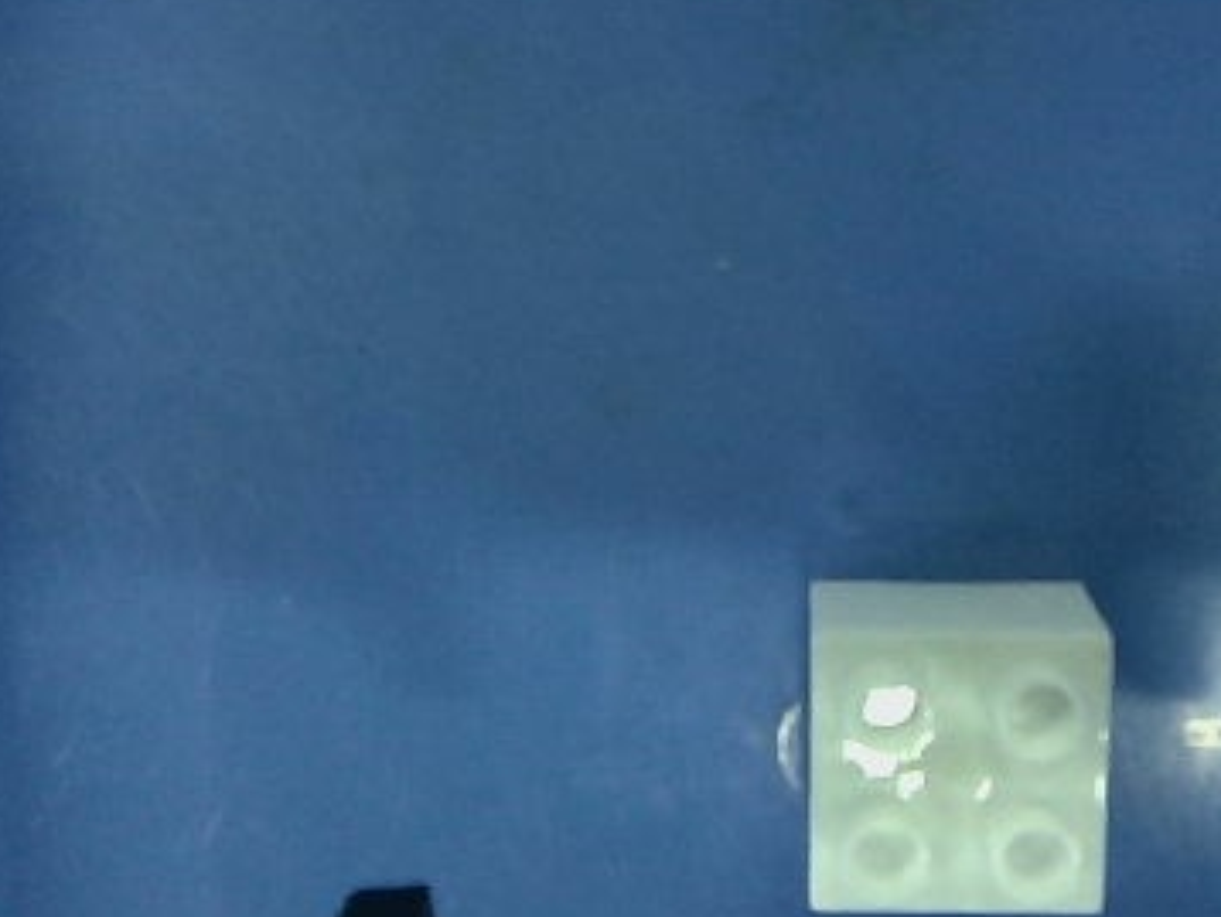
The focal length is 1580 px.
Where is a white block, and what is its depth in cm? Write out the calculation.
Pixel: (956, 697)
Opposite edges: (960, 584), (960, 911)
Size in pixels = 911 - 584 = 327 px
Real size ~ 3.7 cm
Depth = focal length * real size / size in pixels = 1580 * 3.7 / 327 = 17.9 cm
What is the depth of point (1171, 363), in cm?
19.0
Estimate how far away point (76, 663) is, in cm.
19.8
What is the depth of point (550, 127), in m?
0.187
